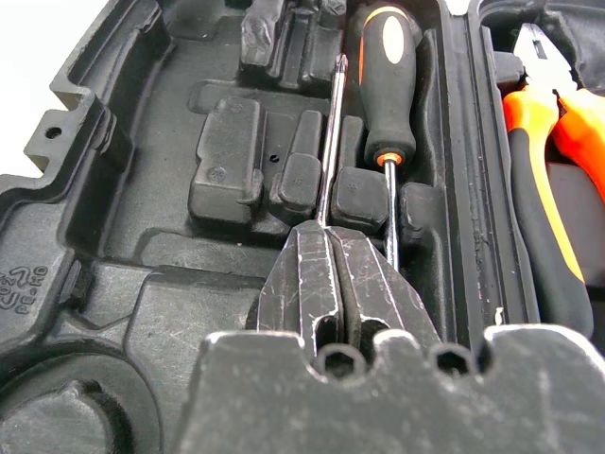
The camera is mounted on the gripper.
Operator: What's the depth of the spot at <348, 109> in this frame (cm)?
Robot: 14.1
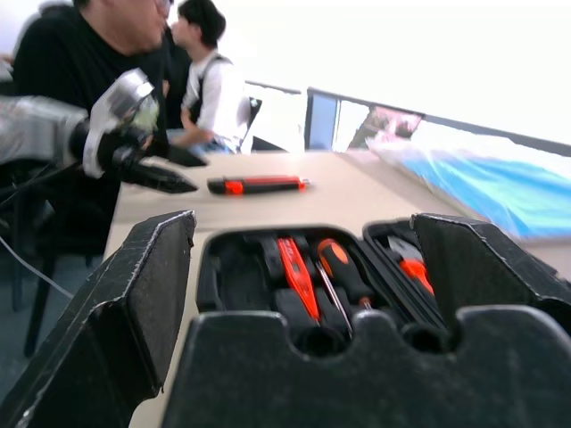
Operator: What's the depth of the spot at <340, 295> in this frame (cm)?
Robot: 25.8
